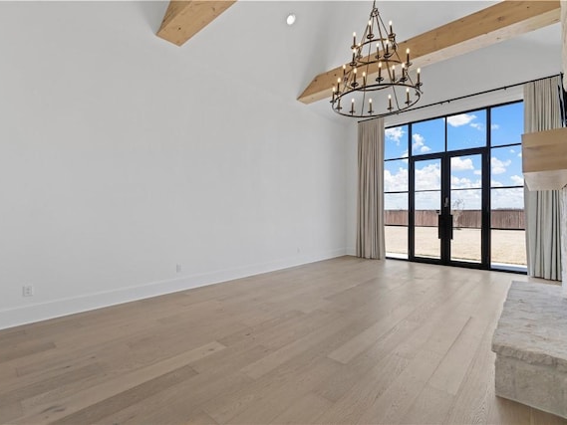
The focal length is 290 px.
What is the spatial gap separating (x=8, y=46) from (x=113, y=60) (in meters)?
0.96

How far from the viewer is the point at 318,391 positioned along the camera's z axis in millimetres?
1790

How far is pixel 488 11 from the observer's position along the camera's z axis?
12.5 feet

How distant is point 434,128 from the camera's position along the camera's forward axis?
6260 mm

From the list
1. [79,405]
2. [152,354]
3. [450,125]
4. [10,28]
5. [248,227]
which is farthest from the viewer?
[450,125]

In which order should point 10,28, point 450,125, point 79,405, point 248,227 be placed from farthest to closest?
point 450,125 → point 248,227 → point 10,28 → point 79,405

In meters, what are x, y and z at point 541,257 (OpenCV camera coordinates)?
(4.14, 0.72, 4.81)

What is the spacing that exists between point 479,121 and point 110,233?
6.61m

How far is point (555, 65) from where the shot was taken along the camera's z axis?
15.5ft

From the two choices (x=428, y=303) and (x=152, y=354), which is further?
(x=428, y=303)

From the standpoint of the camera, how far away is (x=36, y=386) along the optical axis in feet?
5.89

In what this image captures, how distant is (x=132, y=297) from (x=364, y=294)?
119 inches

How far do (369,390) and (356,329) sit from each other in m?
0.94

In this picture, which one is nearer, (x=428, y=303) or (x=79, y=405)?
(x=79, y=405)

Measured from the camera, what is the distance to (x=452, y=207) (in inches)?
236

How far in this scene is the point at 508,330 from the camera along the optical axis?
2016 millimetres

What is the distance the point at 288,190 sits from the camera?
19.4 feet

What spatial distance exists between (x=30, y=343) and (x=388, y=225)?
6587 millimetres

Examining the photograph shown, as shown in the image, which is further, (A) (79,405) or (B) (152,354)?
(B) (152,354)

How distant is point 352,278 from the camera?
4.85 m

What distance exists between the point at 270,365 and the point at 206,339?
701mm

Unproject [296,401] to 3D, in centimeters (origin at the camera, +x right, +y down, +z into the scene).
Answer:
(7, 111, 169)

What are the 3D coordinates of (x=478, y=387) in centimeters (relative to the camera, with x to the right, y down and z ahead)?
(123, 111, 187)
